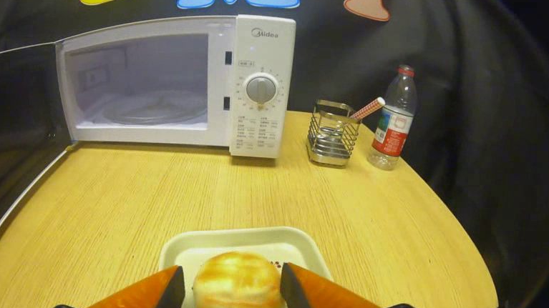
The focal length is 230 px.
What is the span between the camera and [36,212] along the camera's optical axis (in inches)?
7.45

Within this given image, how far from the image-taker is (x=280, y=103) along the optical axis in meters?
0.312

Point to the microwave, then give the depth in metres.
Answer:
[177,86], 0.317 metres

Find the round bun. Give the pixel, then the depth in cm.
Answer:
[238, 291], 12.2 cm

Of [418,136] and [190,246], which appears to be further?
[418,136]

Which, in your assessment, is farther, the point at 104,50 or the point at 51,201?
the point at 104,50

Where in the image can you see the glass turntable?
(156, 107)

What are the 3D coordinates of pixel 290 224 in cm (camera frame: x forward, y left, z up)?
(25.6, -2.1, -9.1)

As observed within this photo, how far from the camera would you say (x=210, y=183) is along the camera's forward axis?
0.310 metres

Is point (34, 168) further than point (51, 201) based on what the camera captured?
Yes

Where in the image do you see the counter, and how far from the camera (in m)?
(113,196), 0.251 m

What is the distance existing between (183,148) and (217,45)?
21.3cm

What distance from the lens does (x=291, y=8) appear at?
0.506 m

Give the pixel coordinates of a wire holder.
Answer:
[333,133]

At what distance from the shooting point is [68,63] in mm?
250

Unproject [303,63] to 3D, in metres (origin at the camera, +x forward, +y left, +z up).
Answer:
(0.580, -0.086, 0.274)

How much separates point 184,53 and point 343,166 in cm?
32.1

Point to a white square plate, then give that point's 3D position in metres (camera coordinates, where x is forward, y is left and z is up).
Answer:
(263, 243), at (0.220, 0.008, -0.103)

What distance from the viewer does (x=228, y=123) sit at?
0.340m

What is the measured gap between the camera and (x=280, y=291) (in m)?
0.134

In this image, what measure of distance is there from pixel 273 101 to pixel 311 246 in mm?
210

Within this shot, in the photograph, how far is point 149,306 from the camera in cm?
7.5

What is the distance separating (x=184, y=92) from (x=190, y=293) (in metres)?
0.304
